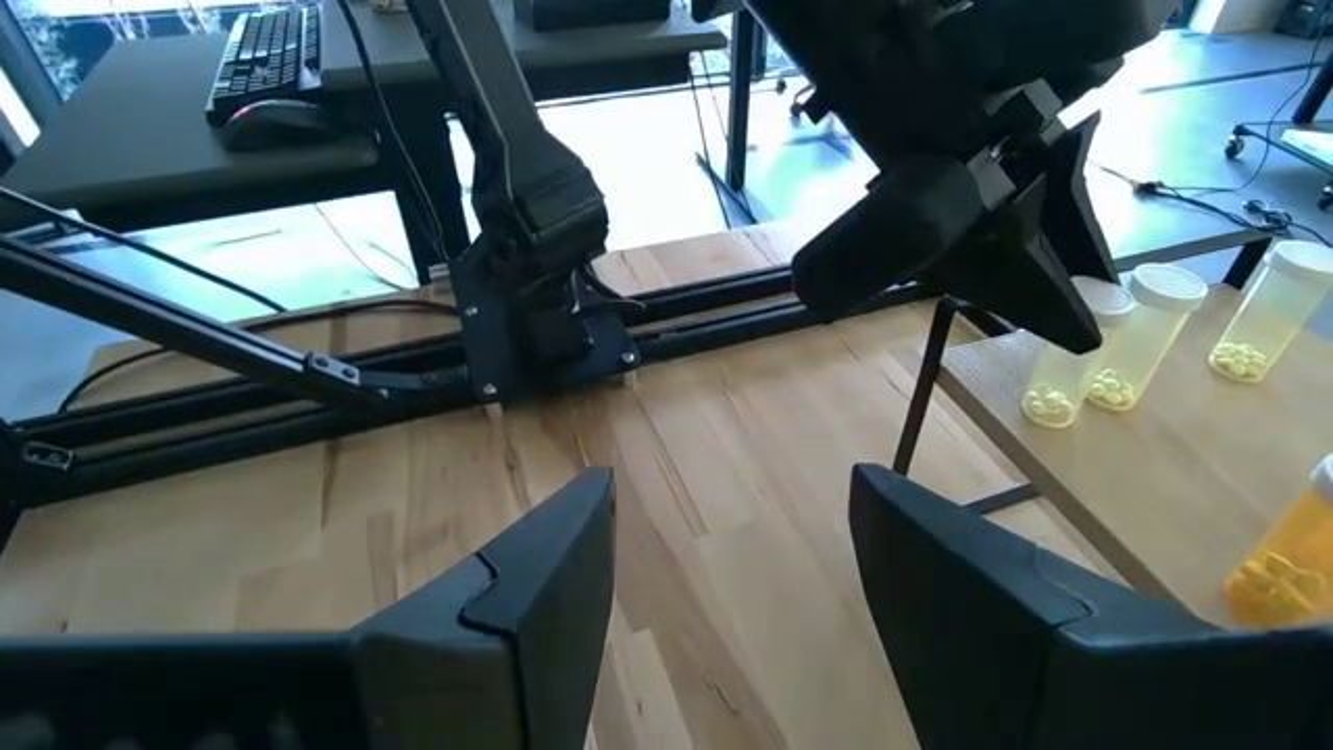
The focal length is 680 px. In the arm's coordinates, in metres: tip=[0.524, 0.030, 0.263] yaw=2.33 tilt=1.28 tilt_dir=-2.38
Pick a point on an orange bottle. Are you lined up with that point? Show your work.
Orange bottle: pixel (1279, 584)
Going straight down, the gripper lands: below the image
Error right in the image ≈ 0.179 m
Error up in the image ≈ 0.053 m
Image right, in the arm's axes = (cos(yaw), sin(yaw)) = (cos(2.33), sin(2.33)) = (-0.688, 0.725)
Image up, in the arm's axes = (-sin(yaw), cos(yaw)) = (-0.725, -0.688)
Move = error right × image right + error up × image up = 0.179 × (-0.688, 0.725) + 0.053 × (-0.725, -0.688) = (-0.162, 0.093) m
New position = tip + move = (0.524, 0.030) + (-0.162, 0.093) = (0.362, 0.123) m
Length of the move = √((-0.162)² + 0.093²) = 0.187 m
Lined up (within 0.02 m)? 0.187 ≥ 0.02, so no
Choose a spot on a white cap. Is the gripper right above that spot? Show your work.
White cap: pixel (1169, 288)
Going straight down, the gripper lands: below the image
Error right in the image ≈ 0.183 m
Error up in the image ≈ 0.156 m
Image right, in the arm's axes = (cos(yaw), sin(yaw)) = (cos(2.33), sin(2.33)) = (-0.688, 0.725)
Image up, in the arm's axes = (-sin(yaw), cos(yaw)) = (-0.725, -0.688)
Move = error right × image right + error up × image up = 0.183 × (-0.688, 0.725) + 0.156 × (-0.725, -0.688) = (-0.239, 0.025) m
New position = tip + move = (0.524, 0.030) + (-0.239, 0.025) = (0.285, 0.055) m
Length of the move = √((-0.239)² + 0.025²) = 0.240 m
Lined up (within 0.02 m)? 0.240 ≥ 0.02, so no
